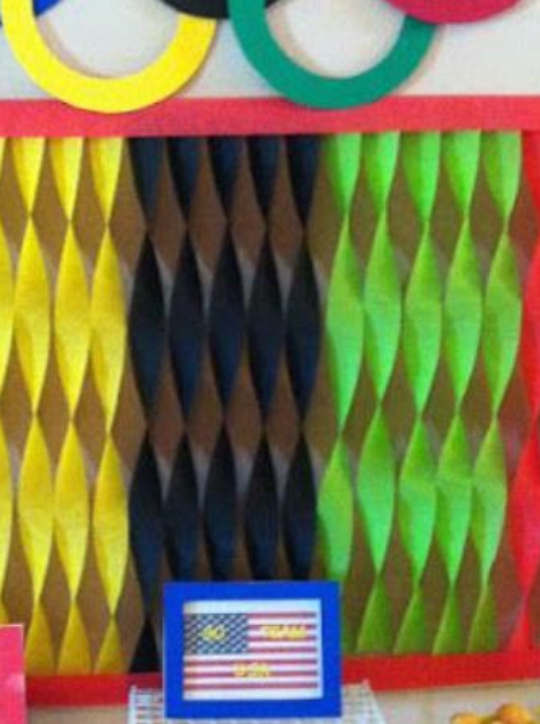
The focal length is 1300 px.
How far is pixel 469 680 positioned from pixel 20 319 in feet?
2.09

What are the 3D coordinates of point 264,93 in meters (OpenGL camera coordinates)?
(-0.01, 0.28, -1.36)

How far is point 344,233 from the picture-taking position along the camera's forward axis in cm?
137

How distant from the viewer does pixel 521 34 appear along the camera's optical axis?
1.38 metres

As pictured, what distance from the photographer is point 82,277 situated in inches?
53.4

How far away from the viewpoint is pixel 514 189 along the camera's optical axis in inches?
54.4

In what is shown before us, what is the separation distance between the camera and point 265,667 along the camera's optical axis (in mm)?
1371

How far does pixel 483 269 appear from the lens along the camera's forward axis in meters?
1.43

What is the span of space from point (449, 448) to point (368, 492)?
10cm

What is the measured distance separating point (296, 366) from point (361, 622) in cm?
30

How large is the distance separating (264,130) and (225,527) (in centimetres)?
42

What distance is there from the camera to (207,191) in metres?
1.35

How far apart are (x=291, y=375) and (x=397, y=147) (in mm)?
264

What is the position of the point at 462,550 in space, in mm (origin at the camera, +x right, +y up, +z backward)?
(211, -207, -1428)

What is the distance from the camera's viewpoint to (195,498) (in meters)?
1.39

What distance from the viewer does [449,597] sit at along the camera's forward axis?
144 centimetres

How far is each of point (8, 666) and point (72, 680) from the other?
85 millimetres

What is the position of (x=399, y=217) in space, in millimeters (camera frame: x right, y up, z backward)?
(140, 157, -1410)
